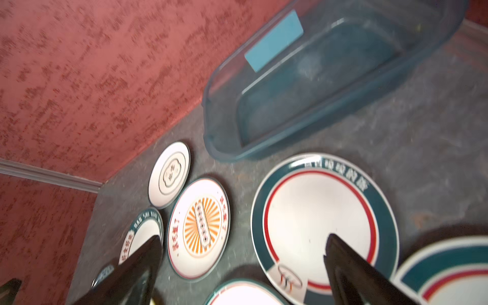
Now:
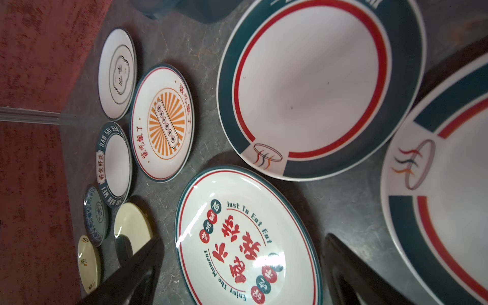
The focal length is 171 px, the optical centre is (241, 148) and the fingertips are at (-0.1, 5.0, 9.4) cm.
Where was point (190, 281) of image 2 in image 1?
out of view
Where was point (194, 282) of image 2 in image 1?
out of view
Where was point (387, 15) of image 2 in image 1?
[370, 198]
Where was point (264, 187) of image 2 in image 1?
out of view
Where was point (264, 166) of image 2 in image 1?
[286, 289]
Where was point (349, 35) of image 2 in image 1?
[348, 201]
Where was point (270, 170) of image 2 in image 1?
[292, 295]
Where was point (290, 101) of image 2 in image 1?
[308, 235]
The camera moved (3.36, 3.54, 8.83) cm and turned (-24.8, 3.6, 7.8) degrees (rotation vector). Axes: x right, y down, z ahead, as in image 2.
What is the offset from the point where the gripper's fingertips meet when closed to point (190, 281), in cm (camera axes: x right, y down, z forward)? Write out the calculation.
Same point in image 1: out of view, so can't triangulate
Depth ≈ 24.2 cm
Right of the camera ≈ -7.1 cm
Down from the camera ≈ 17.7 cm
From the fingertips = (right, down, depth) - fingertips = (-7.1, 17.7, 24.2) - (-0.1, 5.0, 9.4) = (-7.0, 12.7, 14.8) cm
Between the fingers? no
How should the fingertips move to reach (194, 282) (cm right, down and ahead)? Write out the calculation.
Same point in image 1: out of view, so can't triangulate
Depth ≈ 24.1 cm
Right of the camera ≈ -6.5 cm
Down from the camera ≈ 17.8 cm
From the fingertips = (right, down, depth) - fingertips = (-6.5, 17.8, 24.1) - (-0.1, 5.0, 9.4) = (-6.4, 12.8, 14.7) cm
Between the fingers? no
